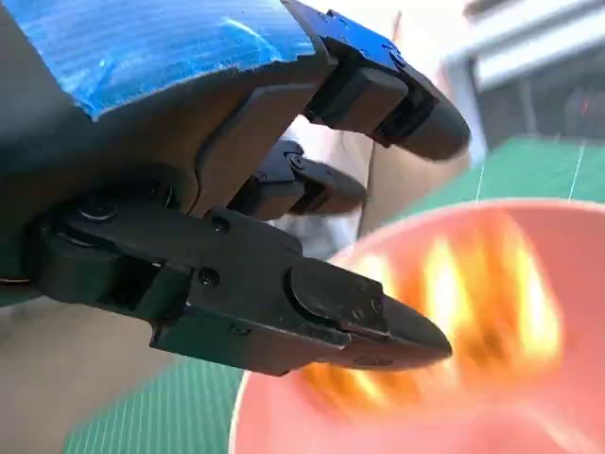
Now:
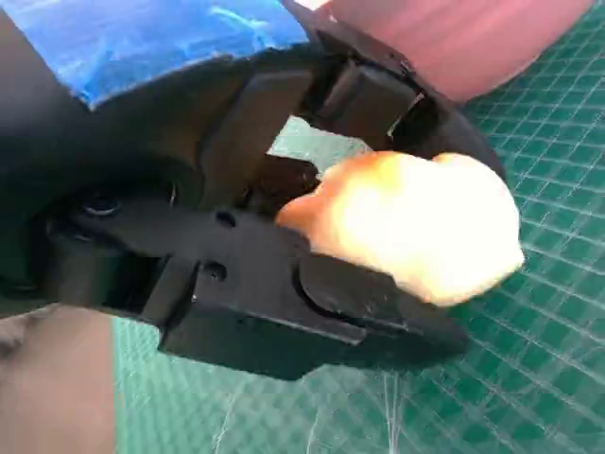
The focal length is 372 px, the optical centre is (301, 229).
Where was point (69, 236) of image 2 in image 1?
on the gripper
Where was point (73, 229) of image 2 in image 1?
on the gripper
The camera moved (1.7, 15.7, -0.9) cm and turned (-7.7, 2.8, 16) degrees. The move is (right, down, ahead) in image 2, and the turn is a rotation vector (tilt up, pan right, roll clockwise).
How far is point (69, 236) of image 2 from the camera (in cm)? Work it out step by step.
In image 1: it moves with the camera, so can't triangulate
Depth: about 5.6 cm
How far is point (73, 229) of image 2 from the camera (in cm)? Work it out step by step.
In image 1: it moves with the camera, so can't triangulate
Depth: about 5.6 cm
